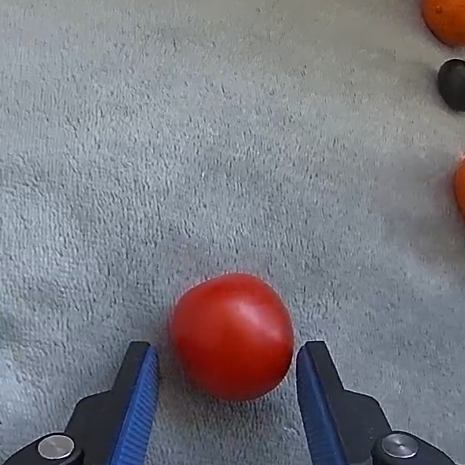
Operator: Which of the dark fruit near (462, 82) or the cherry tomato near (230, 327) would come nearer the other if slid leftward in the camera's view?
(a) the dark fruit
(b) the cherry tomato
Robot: a
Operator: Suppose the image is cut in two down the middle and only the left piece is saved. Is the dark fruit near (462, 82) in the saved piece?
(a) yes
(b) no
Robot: b
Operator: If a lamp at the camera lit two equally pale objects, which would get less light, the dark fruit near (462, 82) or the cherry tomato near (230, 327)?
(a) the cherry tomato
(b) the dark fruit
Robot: b
